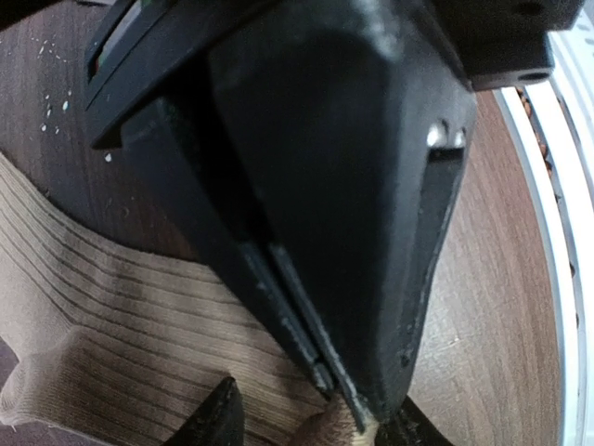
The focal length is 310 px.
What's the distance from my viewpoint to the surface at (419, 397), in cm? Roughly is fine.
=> approx. 11 cm
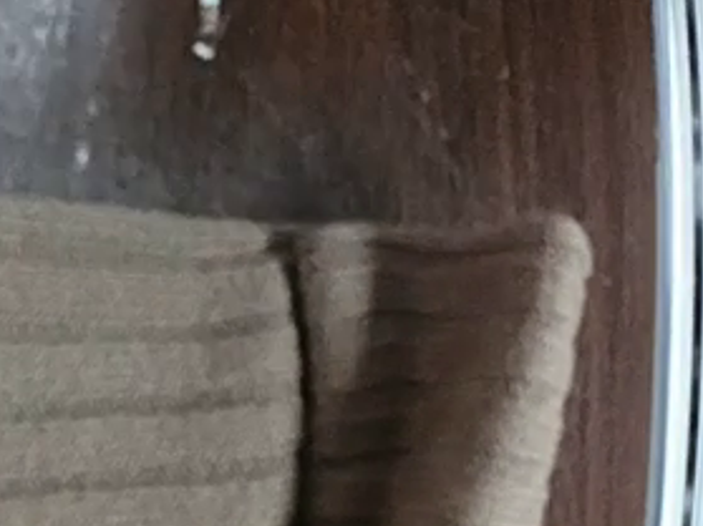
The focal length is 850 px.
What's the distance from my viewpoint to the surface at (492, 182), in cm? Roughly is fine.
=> approx. 11 cm
